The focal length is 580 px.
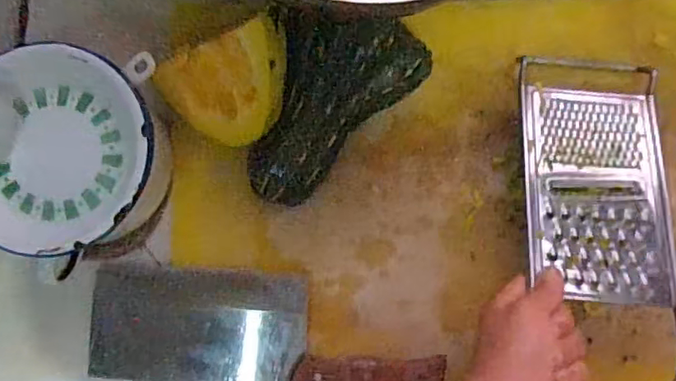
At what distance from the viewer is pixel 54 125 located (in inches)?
16.88

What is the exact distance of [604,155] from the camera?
47.1cm

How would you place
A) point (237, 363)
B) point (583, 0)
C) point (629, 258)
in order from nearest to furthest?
point (629, 258) → point (237, 363) → point (583, 0)

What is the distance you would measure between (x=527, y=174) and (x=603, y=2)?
199 millimetres

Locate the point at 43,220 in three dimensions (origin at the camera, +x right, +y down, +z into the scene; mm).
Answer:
(-221, 22, 425)

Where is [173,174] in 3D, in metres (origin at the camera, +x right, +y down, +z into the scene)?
(-0.141, -0.013, 0.494)

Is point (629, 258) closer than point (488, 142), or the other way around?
point (629, 258)

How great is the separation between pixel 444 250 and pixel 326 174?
0.119 meters

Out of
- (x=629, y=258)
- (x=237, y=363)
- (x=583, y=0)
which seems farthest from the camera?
(x=583, y=0)

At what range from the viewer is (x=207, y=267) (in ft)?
1.619

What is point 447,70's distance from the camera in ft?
1.695

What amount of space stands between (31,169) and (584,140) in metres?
0.430

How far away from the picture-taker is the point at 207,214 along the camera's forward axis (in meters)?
0.492

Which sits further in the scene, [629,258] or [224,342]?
[224,342]

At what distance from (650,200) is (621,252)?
5.0 centimetres

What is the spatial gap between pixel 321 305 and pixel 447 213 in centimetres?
13.3

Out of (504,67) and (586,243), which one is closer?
(586,243)

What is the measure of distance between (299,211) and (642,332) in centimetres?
30.5

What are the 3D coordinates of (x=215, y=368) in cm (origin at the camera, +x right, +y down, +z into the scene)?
(-10.5, 15.2, 48.4)

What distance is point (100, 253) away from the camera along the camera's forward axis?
48.6 cm

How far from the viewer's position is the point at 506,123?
512 mm

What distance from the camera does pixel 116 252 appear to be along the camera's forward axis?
1.605ft

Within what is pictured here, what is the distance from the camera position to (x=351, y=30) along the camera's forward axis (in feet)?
1.470
